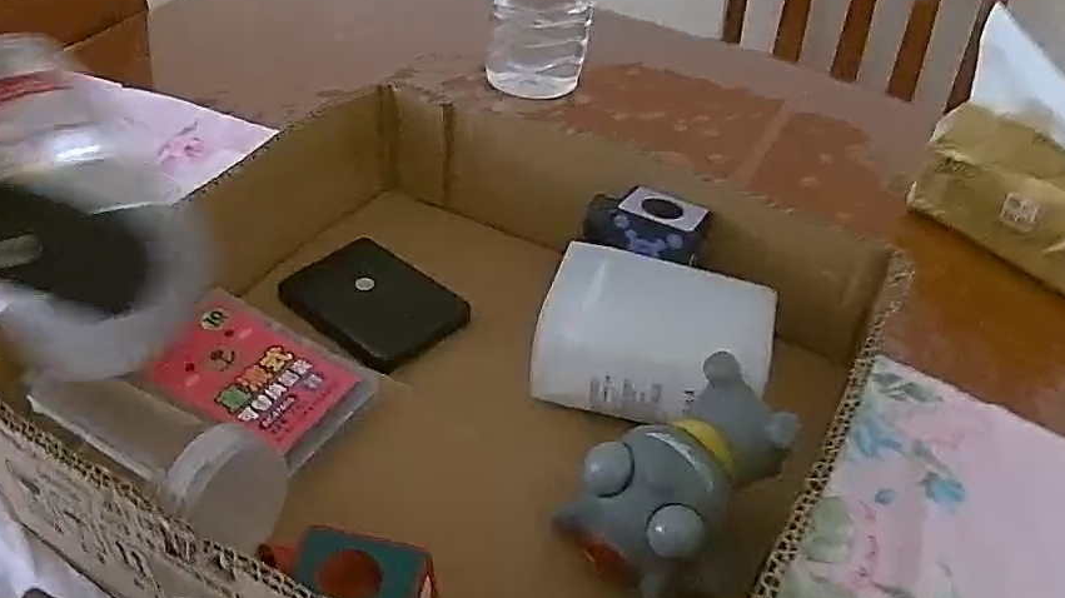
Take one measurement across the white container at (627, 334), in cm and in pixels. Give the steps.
Physical span ~ 8.2 cm
Opposite edges: (540, 316), (770, 364)
Span in the image = sqrt((770 - 540)**2 + (364 - 316)**2) = 235 px
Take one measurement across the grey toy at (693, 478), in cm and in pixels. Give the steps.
Physical span ~ 7.1 cm
Opposite edges: (602, 572), (766, 405)
Span in the image = sqrt((766 - 602)**2 + (572 - 405)**2) = 234 px
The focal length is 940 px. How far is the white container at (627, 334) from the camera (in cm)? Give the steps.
Depth = focal length * physical span / span in the image = 940 * 8.2 / 235 = 32.8 cm
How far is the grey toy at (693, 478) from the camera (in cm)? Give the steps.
Depth = focal length * physical span / span in the image = 940 * 7.1 / 234 = 28.5 cm
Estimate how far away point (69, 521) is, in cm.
26.0
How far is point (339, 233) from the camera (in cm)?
41.6
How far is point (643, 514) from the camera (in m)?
0.268
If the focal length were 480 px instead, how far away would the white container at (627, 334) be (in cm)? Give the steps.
Depth = focal length * physical span / span in the image = 480 * 8.2 / 235 = 16.7 cm
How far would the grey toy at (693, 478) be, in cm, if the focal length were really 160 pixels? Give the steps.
Depth = focal length * physical span / span in the image = 160 * 7.1 / 234 = 4.9 cm
